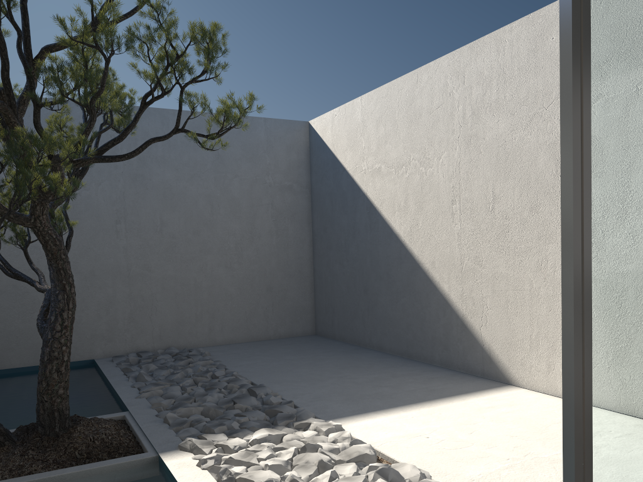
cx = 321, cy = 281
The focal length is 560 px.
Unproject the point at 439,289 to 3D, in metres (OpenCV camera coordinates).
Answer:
(1.07, 0.07, 5.05)

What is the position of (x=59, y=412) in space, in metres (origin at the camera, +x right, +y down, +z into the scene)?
(-1.48, 0.74, 3.13)

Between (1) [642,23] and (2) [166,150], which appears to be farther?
(2) [166,150]

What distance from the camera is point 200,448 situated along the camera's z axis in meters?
3.07

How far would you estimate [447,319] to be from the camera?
196 inches

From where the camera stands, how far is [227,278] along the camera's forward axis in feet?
21.9

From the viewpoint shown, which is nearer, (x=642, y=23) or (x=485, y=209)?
(x=642, y=23)

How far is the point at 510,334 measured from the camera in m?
4.33

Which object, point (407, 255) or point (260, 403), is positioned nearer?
point (260, 403)

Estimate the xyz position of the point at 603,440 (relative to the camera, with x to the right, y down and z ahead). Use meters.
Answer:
(0.45, 0.26, 0.89)

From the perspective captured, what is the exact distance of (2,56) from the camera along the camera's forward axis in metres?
2.48

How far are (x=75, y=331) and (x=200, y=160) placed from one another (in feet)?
7.74

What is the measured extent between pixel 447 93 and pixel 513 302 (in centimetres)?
190

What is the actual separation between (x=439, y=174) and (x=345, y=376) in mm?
1974

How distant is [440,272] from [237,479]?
2.97 metres

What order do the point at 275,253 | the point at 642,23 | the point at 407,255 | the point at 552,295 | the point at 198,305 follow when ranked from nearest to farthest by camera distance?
the point at 642,23
the point at 552,295
the point at 407,255
the point at 198,305
the point at 275,253

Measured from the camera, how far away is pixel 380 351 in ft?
19.4

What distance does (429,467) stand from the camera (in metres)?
2.77

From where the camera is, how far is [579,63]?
82 cm

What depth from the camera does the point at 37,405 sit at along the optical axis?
10.2 ft

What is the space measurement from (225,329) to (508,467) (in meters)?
4.48

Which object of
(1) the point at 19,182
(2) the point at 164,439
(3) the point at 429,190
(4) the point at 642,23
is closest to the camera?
(4) the point at 642,23

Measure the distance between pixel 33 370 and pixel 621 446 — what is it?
5978 mm
